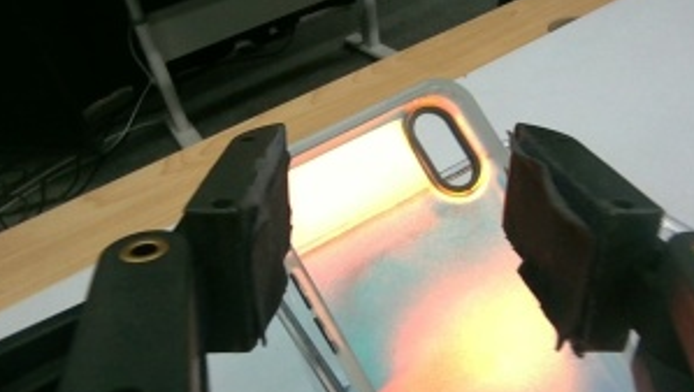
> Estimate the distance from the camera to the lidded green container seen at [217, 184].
No lidded green container in view, so I can't say.
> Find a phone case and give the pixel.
[430, 291]
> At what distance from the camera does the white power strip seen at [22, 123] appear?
I can't find the white power strip in this picture.
